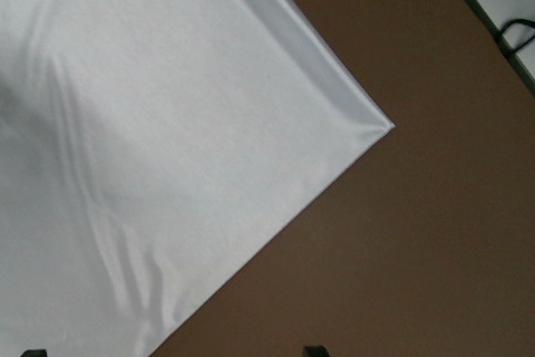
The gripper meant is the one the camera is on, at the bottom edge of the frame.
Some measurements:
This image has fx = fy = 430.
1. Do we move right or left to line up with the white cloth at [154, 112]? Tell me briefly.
Left, as far as I can tell.
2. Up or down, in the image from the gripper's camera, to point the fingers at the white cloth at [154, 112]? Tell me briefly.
Direction: up.
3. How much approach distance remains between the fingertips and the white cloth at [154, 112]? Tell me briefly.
36.1 cm forward.
